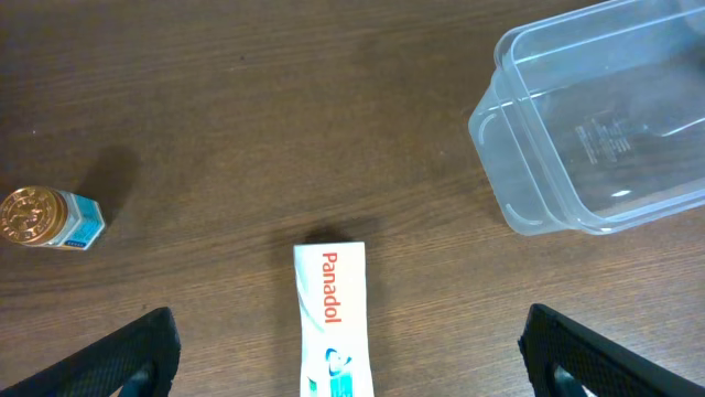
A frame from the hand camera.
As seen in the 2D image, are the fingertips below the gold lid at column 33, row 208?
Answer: yes
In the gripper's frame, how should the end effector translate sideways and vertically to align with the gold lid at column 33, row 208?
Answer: 20.9 cm left, 3.5 cm down
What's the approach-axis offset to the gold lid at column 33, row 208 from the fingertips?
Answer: about 13.3 cm
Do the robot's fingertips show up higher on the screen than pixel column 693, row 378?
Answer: yes
